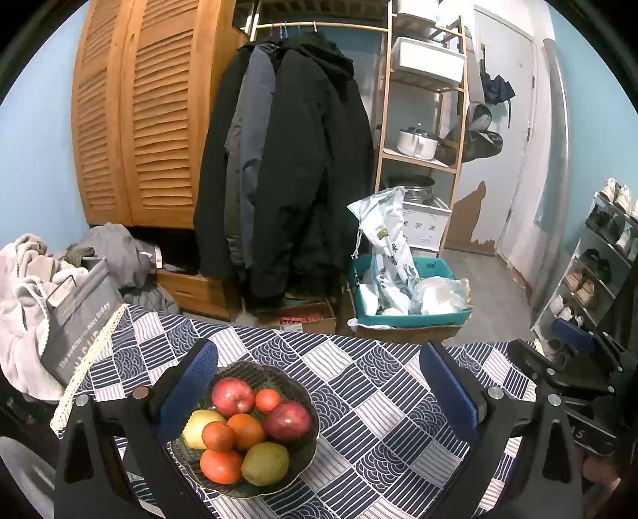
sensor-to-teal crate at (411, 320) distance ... 60.5 cm
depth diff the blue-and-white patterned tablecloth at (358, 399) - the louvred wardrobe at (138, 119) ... -14.2 cm
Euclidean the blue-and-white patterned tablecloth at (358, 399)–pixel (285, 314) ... 56.7 cm
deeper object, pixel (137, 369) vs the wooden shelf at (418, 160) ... The wooden shelf at (418, 160)
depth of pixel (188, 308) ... 94.4 cm
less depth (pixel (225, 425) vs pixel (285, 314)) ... Pixel (225, 425)
